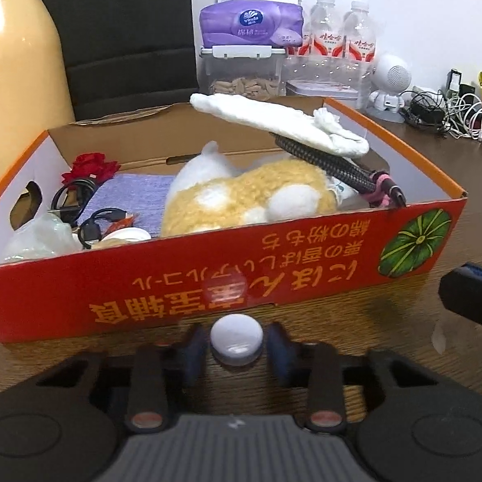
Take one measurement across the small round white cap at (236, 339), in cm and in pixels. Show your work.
Actual size ~ 3.0 cm
Endpoints: (236, 313), (236, 367)
Apparent size = 367 - 313 = 54 px
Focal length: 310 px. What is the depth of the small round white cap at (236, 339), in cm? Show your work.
Depth = focal length * actual size / apparent size = 310 * 3.0 / 54 = 17.2 cm
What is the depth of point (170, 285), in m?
0.149
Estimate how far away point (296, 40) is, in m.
0.325
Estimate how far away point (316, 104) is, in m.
0.322
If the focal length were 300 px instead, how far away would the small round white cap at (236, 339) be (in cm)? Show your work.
Depth = focal length * actual size / apparent size = 300 * 3.0 / 54 = 16.7 cm
